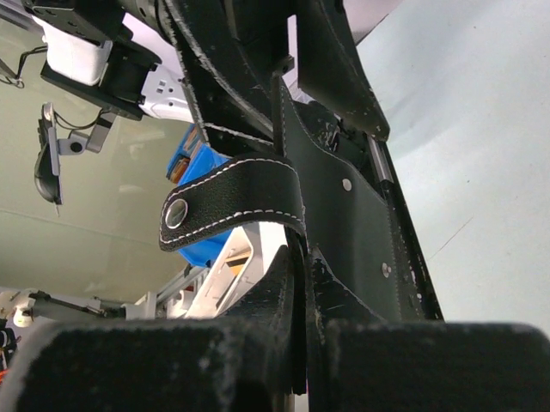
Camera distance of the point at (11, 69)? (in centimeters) Maybe 75.3 centimeters.
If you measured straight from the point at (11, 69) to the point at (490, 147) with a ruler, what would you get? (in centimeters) I get 85.7 centimeters.
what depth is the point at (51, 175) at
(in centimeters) I'd say 66.8 centimeters.
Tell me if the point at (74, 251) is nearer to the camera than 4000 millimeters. yes
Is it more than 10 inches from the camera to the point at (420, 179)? yes
